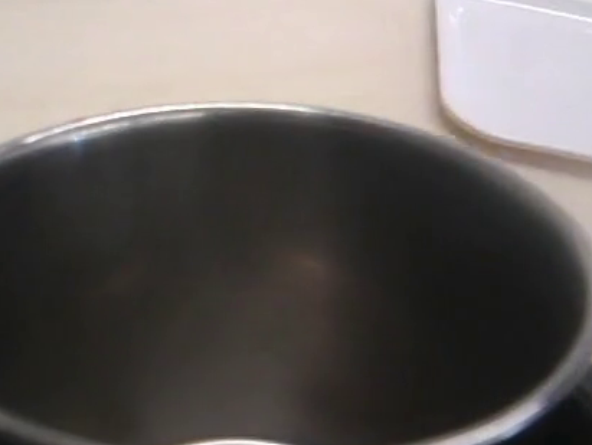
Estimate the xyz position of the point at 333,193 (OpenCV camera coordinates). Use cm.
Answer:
(0.7, -0.5, 13.3)

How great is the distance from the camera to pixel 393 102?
35.1cm

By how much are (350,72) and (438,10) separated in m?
0.097

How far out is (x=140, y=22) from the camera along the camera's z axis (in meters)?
0.371

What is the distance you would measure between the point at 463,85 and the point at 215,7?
0.474ft

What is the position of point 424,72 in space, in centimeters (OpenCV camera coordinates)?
(6.8, -7.9, 38.0)

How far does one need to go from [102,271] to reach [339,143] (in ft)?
0.164

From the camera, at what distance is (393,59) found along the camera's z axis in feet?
1.266

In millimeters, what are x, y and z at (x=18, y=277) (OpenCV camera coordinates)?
(-47, 9, 118)

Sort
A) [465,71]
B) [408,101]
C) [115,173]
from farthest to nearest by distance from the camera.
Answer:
[465,71], [408,101], [115,173]

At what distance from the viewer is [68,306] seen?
12.7 centimetres

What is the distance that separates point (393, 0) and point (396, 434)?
367mm

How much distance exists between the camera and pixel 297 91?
34.3 centimetres

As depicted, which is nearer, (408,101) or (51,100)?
(51,100)

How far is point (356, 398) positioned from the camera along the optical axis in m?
0.136

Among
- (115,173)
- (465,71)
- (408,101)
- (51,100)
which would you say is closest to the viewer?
(115,173)

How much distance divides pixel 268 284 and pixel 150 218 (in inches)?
1.04

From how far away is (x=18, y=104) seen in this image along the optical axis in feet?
0.969

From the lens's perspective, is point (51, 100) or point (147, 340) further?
point (51, 100)

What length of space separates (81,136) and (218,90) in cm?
21.4

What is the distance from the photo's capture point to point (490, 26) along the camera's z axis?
1.424 feet

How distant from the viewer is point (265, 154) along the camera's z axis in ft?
0.438

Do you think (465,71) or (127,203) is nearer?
(127,203)
